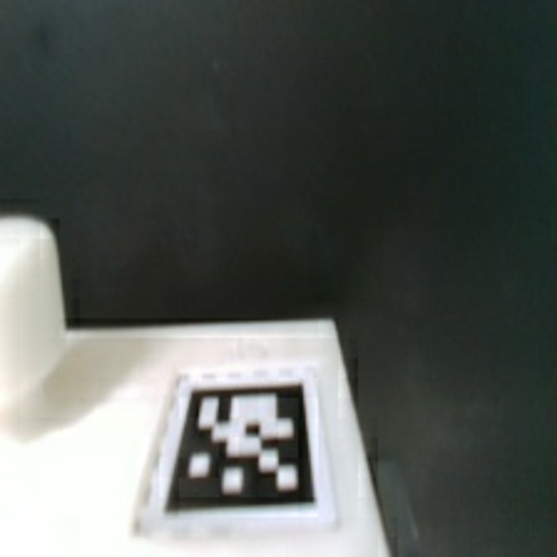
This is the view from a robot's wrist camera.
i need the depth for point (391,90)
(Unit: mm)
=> 100 mm
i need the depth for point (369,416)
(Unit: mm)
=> 113 mm
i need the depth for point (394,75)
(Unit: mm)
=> 100 mm
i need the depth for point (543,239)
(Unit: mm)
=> 106 mm
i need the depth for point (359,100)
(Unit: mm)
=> 101 mm
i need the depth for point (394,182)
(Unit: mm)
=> 104 mm
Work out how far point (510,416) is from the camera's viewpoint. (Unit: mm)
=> 114 mm
